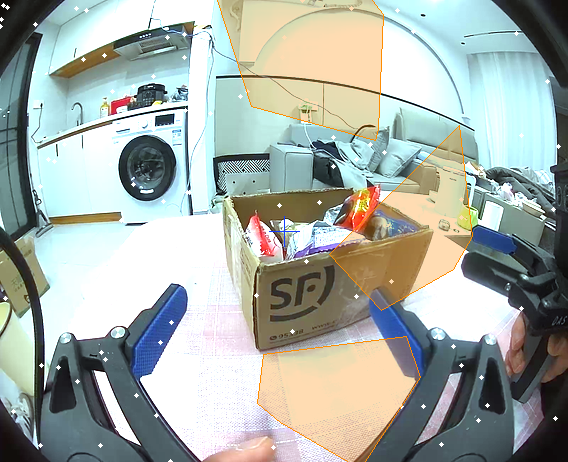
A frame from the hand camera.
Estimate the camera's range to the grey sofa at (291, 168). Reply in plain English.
6.2 feet or so.
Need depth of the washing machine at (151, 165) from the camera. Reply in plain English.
It's about 6.4 feet away.
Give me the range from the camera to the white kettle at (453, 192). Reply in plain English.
3.3 feet or so.
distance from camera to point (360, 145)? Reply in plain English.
Depth: 7.3 feet.
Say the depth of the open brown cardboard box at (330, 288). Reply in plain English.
Maybe 0.8 feet.
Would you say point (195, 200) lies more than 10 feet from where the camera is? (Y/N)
N
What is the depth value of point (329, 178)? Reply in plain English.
That's 6.2 feet.
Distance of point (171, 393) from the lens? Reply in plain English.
Estimated at 0.6 feet.
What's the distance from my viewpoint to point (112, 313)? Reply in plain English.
I'd say 0.9 feet.
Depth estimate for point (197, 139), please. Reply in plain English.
That's 6.3 feet.
